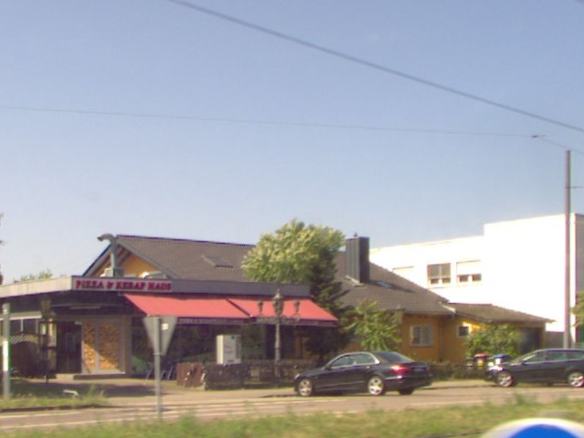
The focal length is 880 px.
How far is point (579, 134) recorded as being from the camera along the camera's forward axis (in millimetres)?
18446

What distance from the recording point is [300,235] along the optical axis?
1668 inches

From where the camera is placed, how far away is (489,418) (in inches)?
717

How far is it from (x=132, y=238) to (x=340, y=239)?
41.2 feet

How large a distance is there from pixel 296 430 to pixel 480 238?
4962 centimetres

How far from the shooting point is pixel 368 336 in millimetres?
39266

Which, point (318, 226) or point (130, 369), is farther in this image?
point (318, 226)

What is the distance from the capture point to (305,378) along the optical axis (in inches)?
1199

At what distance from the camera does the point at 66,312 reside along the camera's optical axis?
35.4 meters

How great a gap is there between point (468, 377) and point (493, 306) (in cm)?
1686

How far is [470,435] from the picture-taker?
15432 millimetres

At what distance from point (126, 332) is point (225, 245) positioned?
18.4 meters

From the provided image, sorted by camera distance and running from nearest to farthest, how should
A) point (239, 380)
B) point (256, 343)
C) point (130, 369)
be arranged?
point (239, 380)
point (130, 369)
point (256, 343)

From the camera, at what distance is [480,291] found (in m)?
62.4

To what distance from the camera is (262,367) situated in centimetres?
3348

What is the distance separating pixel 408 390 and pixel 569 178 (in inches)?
888

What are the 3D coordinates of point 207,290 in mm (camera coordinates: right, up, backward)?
(-3557, -2860, -36640)

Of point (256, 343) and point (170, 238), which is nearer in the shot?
point (256, 343)

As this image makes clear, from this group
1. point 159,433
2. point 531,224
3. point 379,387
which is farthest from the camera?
point 531,224

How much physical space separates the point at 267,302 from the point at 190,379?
702cm

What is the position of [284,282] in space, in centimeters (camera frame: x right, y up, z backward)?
(-41, -283, -4089)

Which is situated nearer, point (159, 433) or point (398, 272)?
point (159, 433)

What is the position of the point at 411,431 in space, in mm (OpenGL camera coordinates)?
(2057, -3566, -15537)
